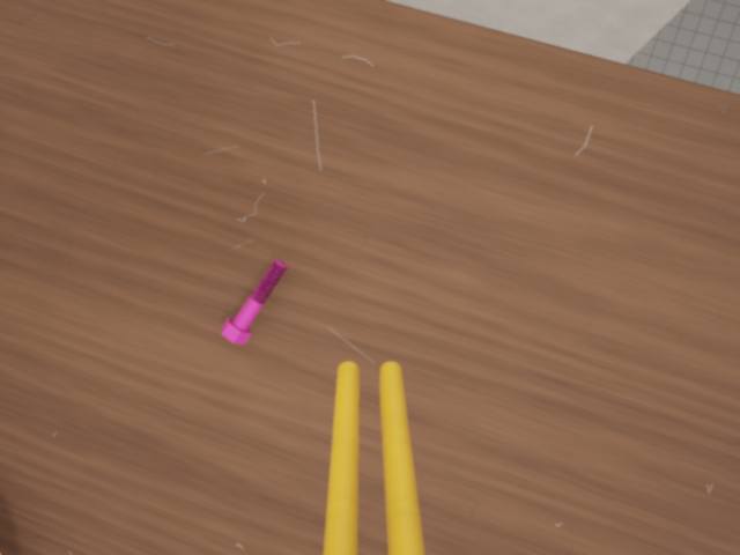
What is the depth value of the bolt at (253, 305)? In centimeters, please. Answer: The camera is 23.5 centimeters from the bolt at (253, 305).
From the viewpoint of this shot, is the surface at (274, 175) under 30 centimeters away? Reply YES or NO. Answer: YES
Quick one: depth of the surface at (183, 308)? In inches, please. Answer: Estimated at 9.8 inches.
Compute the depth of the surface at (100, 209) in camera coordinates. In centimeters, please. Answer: Looks like 25.3 centimeters.
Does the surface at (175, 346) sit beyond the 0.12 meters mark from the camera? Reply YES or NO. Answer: YES
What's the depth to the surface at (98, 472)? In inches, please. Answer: It's roughly 10.3 inches from the lens.
